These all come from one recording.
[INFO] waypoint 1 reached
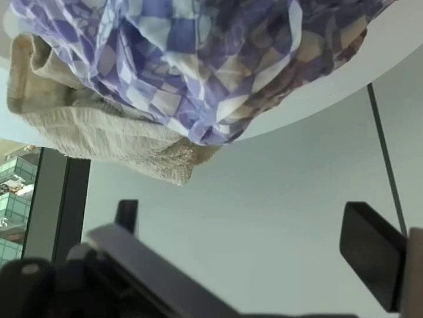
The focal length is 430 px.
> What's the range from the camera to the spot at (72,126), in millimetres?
approx. 384 mm
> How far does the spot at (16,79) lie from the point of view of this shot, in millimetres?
approx. 378 mm
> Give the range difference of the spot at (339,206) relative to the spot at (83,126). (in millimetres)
approx. 869 mm
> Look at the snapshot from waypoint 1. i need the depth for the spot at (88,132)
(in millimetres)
approx. 385 mm
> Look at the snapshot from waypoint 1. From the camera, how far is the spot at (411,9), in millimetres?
approx. 594 mm
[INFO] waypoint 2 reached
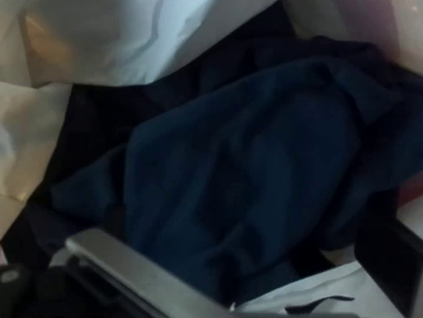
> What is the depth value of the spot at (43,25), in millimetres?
approx. 194 mm
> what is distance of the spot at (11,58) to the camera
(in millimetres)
approx. 187 mm
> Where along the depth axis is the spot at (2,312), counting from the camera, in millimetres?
approx. 86 mm
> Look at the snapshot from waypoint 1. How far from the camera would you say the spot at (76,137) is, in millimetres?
approx. 389 mm
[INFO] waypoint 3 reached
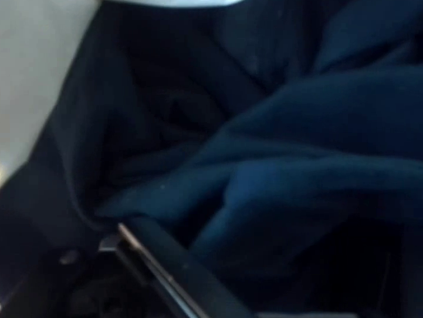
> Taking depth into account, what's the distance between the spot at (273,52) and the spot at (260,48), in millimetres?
approx. 4 mm
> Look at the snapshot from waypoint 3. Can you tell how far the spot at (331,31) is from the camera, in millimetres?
approx. 124 mm
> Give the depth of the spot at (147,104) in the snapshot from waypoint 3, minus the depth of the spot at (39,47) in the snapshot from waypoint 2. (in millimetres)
-65 mm
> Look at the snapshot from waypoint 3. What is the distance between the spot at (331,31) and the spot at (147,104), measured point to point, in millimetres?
approx. 57 mm
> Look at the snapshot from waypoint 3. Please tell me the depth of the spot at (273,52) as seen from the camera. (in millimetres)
approx. 129 mm
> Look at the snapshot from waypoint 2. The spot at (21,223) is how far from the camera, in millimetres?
approx. 203 mm
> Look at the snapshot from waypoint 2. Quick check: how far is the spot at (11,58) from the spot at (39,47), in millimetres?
approx. 16 mm
